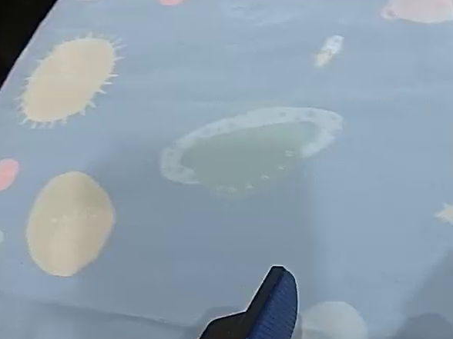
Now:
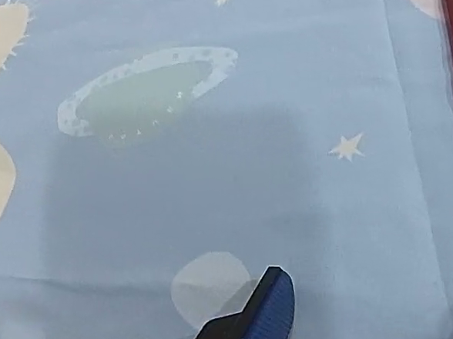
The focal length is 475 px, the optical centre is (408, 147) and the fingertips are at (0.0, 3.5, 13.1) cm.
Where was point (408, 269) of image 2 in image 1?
out of view
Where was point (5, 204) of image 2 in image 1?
[103, 242]
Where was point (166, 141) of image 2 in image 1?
[273, 196]
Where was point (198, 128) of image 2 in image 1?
[304, 186]
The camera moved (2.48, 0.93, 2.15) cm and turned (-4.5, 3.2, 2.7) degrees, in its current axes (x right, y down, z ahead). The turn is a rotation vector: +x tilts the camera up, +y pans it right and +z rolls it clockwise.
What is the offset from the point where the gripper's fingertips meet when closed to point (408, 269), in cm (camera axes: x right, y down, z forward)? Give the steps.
Match in image 1: out of view, so can't triangulate
Estimated depth ~ 12.9 cm
Right of the camera = (x - centre x) * depth / focal length = (408 - 408) * 12.9 / 475 = 0.0 cm
Down from the camera = (y - centre y) * depth / focal length = (269 - 147) * 12.9 / 475 = 3.3 cm
Offset = (right, down, depth) - fingertips = (0.0, 3.3, 12.9) - (0.0, 3.5, 13.1) = (0.0, -0.2, -0.2) cm
Is that point where the fingertips would close? yes
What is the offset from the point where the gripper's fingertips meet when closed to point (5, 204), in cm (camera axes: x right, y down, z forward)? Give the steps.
Match in image 1: (103, 242)
Lens distortion: too large to triangulate
Estimated depth ~ 12.9 cm
Right of the camera ~ -15.1 cm
Down from the camera ~ 2.1 cm
Offset = (right, down, depth) - fingertips = (-15.1, 2.1, 12.9) - (0.0, 3.5, 13.1) = (-15.1, -1.4, -0.2) cm
Is that point where the fingertips would close? no
